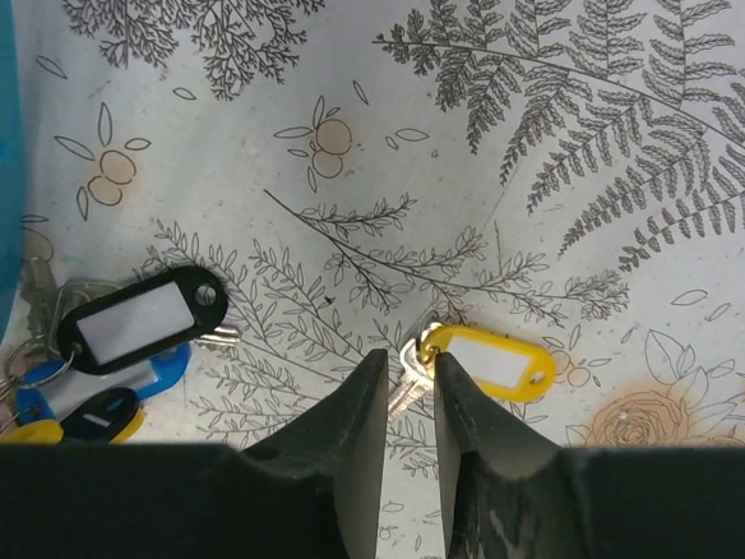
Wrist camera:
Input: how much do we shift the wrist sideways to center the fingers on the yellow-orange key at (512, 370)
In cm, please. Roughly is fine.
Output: right by 3
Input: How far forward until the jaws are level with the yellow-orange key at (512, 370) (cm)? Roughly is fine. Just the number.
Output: 1
